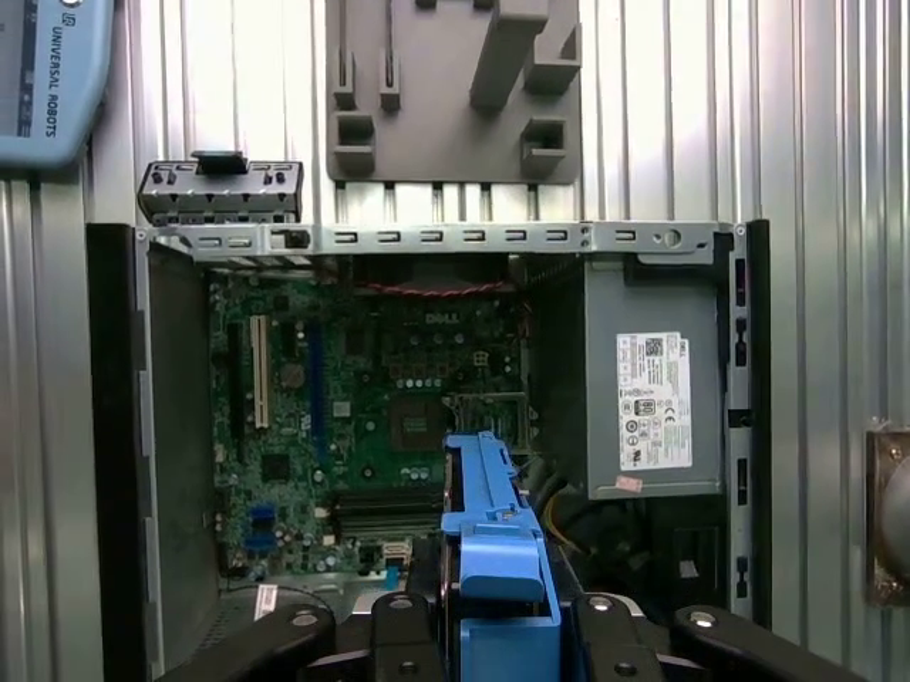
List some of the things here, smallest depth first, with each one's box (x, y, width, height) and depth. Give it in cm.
1. gray power supply unit: [532, 224, 220, 276], 31.8 cm
2. green motherboard: [209, 273, 327, 305], 44.2 cm

